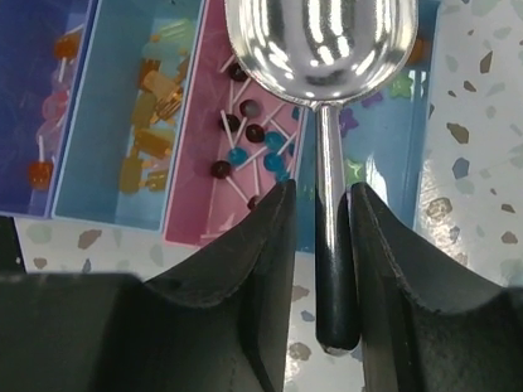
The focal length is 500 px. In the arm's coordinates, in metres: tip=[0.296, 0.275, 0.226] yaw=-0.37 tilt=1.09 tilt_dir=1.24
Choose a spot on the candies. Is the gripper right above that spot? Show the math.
Candies: pixel (152, 111)
Spot straight below the gripper: (322, 193)
Offset right in the image ≈ -0.147 m
Offset up in the image ≈ 0.083 m
Image right, in the arm's axes = (cos(yaw), sin(yaw)) = (cos(-0.37), sin(-0.37)) = (0.932, -0.362)
Image up, in the arm's axes = (-sin(yaw), cos(yaw)) = (0.362, 0.932)
Move = offset right * image right + offset up * image up = -0.147 * (0.932, -0.362) + 0.083 * (0.362, 0.932) = (-0.107, 0.131) m
New position = tip + move = (0.296, 0.275) + (-0.107, 0.131) = (0.189, 0.406) m
Length of the move = sqrt((-0.107)^2 + 0.131^2) = 0.169 m
Lined up (within 0.02 m)? 0.169 >= 0.02, so no
